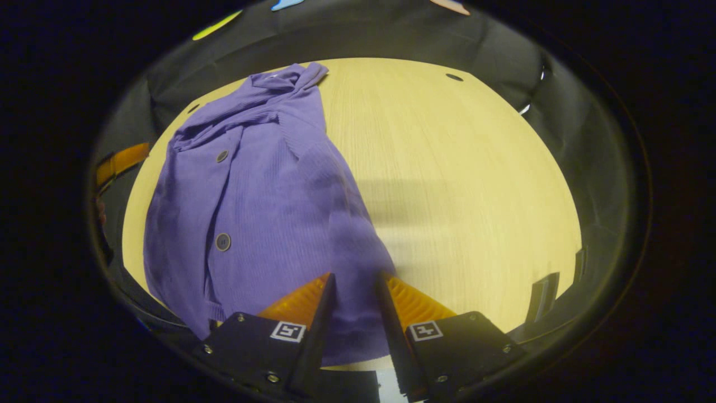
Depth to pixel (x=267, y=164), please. Approximately 187 millimetres
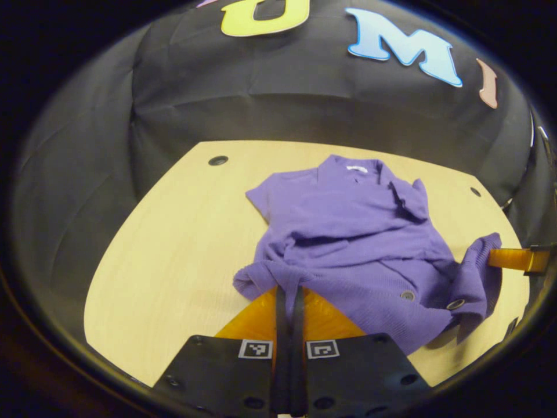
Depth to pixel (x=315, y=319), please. Approximately 92 millimetres
